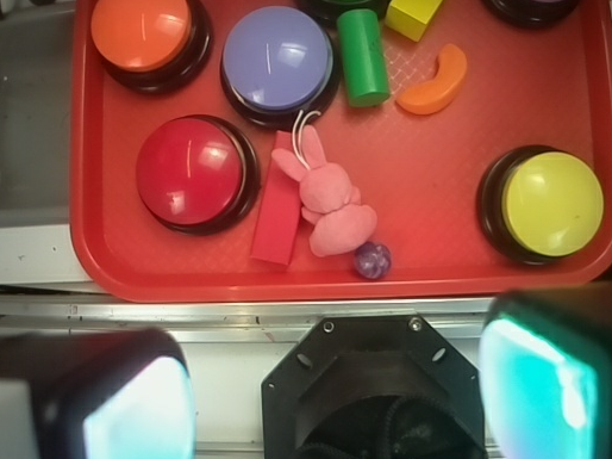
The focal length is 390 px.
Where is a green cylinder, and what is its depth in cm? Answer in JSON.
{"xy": [362, 56], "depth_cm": 26.7}
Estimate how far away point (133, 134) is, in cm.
29.5
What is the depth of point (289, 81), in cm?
25.9
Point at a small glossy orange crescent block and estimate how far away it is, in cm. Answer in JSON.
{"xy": [435, 82], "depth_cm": 28.2}
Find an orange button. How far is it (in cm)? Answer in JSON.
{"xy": [142, 22], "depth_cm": 26.7}
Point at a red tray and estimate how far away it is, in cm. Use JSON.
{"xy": [454, 219], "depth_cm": 29.0}
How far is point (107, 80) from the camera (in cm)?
29.7
